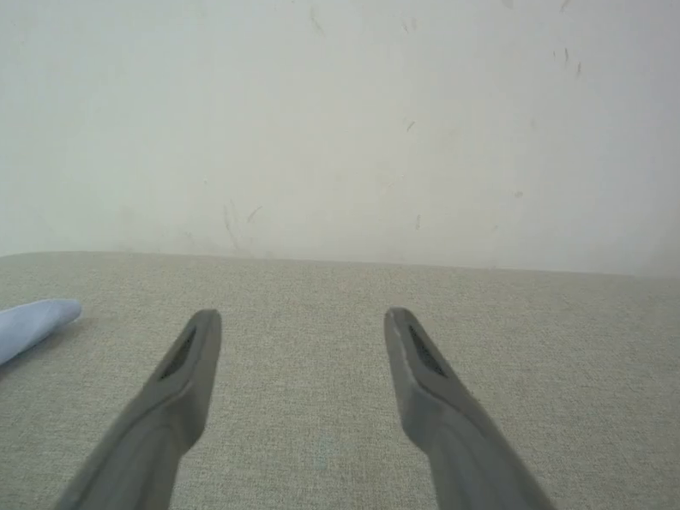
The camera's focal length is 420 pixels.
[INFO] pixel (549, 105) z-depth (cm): 51.0
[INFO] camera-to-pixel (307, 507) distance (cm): 21.4
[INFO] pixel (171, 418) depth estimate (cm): 7.3
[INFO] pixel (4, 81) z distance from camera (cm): 49.8
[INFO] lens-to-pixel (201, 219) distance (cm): 59.7
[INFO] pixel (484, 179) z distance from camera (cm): 56.1
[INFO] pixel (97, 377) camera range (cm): 28.6
